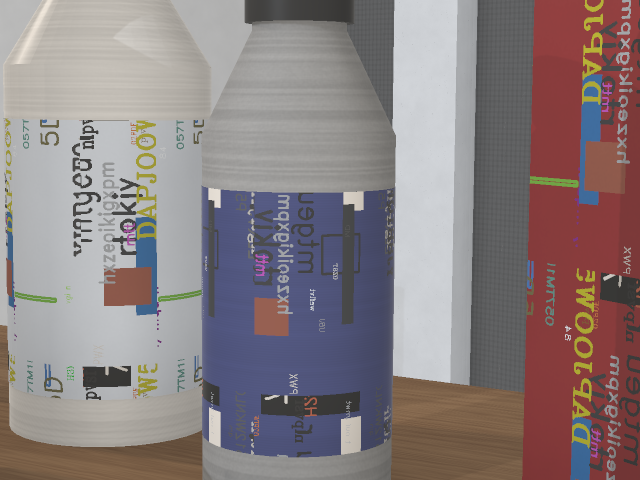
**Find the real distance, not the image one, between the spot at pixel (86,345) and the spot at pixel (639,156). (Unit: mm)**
181

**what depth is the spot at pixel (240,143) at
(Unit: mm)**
337

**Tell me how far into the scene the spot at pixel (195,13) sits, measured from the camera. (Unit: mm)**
3196

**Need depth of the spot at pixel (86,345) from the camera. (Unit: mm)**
402

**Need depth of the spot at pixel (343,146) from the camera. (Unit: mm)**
335

